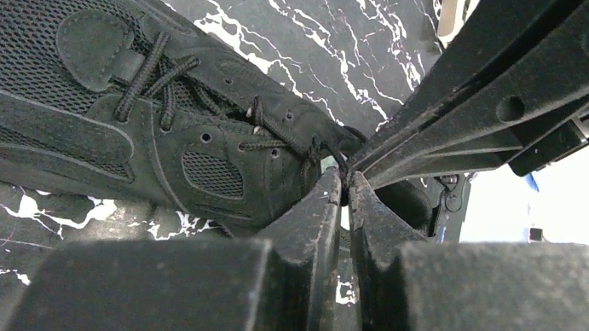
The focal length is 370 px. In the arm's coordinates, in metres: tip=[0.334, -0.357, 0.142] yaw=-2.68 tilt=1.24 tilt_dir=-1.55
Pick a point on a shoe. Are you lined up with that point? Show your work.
Shoe: pixel (141, 115)
Where the gripper would land if lowered vertically: (289, 174)
Offset right in the picture ≈ -0.059 m
Offset up in the picture ≈ 0.021 m
Picture right, in the arm's axes = (cos(yaw), sin(yaw)) = (cos(-2.68), sin(-2.68)) = (-0.895, -0.445)
Picture up, in the arm's axes = (-sin(yaw), cos(yaw)) = (0.445, -0.895)
Move = offset right × picture right + offset up × picture up = -0.059 × (-0.895, -0.445) + 0.021 × (0.445, -0.895) = (0.062, 0.007) m
New position = tip + move = (0.334, -0.357) + (0.062, 0.007) = (0.396, -0.350) m
Length of the move = √(0.062² + 0.007²) = 0.062 m
Lined up (within 0.02 m)? 0.062 ≥ 0.02, so no
